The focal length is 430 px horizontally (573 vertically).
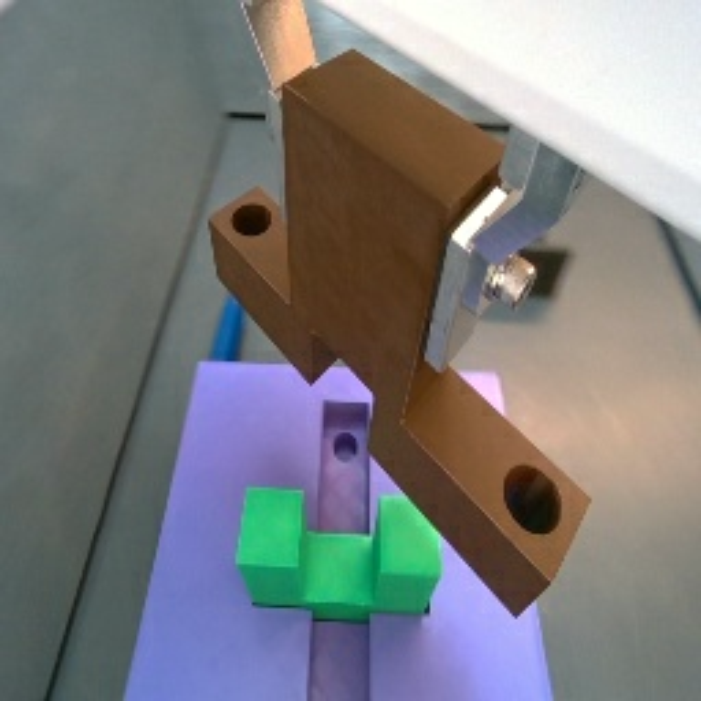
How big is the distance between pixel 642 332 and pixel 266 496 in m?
0.389

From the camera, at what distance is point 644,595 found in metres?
0.301

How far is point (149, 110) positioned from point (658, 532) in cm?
56.6

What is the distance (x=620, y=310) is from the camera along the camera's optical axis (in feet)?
1.401

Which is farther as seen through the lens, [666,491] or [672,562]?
[666,491]

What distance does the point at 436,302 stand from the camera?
4.94 inches

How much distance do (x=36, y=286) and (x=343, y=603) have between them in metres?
0.292

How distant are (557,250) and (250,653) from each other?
0.359 m

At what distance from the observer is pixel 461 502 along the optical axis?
6.02 inches

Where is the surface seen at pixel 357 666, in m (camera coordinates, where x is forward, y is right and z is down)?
(0.254, 0.009, 0.140)

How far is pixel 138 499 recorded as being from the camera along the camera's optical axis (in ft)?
1.101

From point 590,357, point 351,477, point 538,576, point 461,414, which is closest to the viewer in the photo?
point 538,576

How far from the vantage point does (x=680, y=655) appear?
0.933 feet

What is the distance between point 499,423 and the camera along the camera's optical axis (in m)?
0.166

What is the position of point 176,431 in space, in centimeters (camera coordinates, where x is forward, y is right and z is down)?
(36.4, -14.1, 5.0)

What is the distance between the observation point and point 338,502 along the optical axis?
30.0cm

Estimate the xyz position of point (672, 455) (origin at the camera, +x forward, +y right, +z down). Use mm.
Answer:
(352, 274, 64)

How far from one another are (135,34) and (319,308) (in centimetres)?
46.7

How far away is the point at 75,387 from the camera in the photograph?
330 millimetres

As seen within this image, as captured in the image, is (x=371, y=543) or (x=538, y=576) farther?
(x=371, y=543)

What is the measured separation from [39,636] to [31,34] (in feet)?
1.257

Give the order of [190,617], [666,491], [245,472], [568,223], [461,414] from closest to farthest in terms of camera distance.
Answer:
[461,414] < [190,617] < [245,472] < [666,491] < [568,223]

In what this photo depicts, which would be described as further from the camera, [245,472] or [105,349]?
[105,349]
